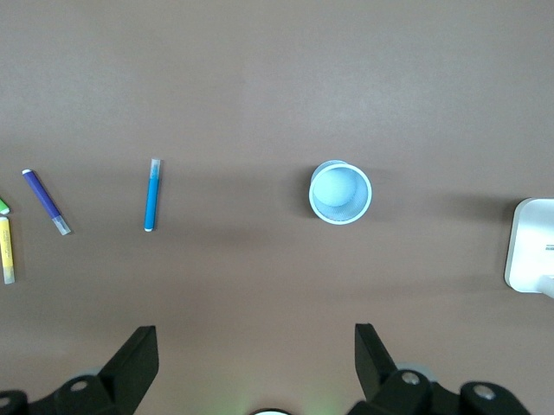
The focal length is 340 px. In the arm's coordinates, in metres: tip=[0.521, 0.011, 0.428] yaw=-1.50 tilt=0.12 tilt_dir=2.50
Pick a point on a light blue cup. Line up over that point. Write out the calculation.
Light blue cup: pixel (339, 188)
Spot straight below the gripper: (289, 192)
Gap right in the picture ≈ 0.087 m
Gap up in the picture ≈ 0.010 m
Picture right, in the arm's axes = (cos(yaw), sin(yaw)) = (cos(-1.50), sin(-1.50)) = (0.071, -0.997)
Picture up, in the arm's axes = (-sin(yaw), cos(yaw)) = (0.997, 0.071)
Move = gap right * picture right + gap up * picture up = 0.087 * (0.071, -0.997) + 0.010 * (0.997, 0.071) = (0.016, -0.086) m
Target = tip + move = (0.521, 0.011) + (0.016, -0.086) = (0.537, -0.075) m
Distance to move = sqrt(0.016^2 + (-0.086)^2) = 0.087 m
Already lined up (within 0.02 m)? 0.087 >= 0.02, so no
